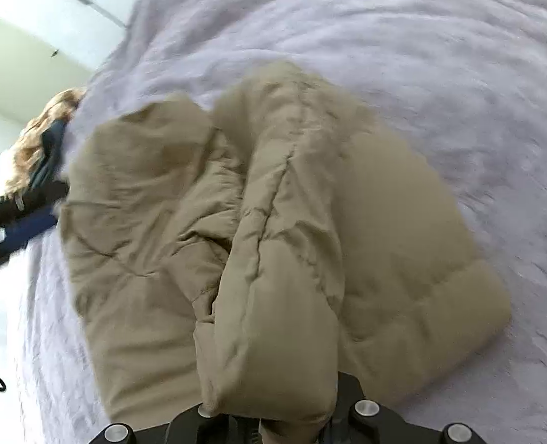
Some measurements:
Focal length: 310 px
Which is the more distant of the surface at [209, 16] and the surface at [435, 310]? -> The surface at [209, 16]
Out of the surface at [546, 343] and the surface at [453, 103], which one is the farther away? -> The surface at [453, 103]
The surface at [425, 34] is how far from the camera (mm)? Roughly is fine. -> 280 millimeters
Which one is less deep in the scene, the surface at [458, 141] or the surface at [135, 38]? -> The surface at [458, 141]
